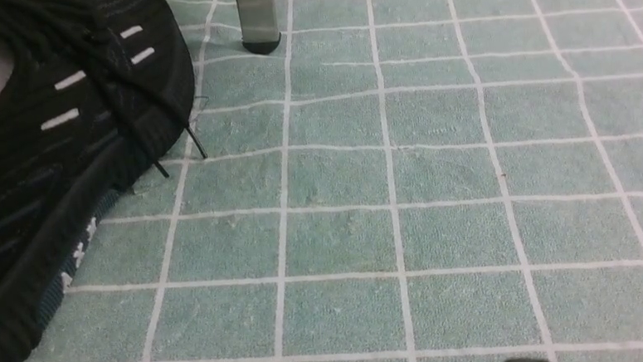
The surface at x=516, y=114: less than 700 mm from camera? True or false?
True
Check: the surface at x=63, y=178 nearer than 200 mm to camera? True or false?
False
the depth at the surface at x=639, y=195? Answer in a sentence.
The surface at x=639, y=195 lies at roughly 346 mm from the camera.
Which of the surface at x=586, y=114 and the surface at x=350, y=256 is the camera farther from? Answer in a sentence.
Of the surface at x=586, y=114 and the surface at x=350, y=256, the more remote from the camera is the surface at x=586, y=114.
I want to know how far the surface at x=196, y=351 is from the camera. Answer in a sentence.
The distance from the camera to the surface at x=196, y=351 is 297 mm.
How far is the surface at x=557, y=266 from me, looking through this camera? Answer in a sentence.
The z-distance from the camera to the surface at x=557, y=266 is 316 mm.
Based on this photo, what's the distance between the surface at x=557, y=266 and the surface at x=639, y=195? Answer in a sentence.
The Euclidean distance from the surface at x=557, y=266 to the surface at x=639, y=195 measures 62 mm.
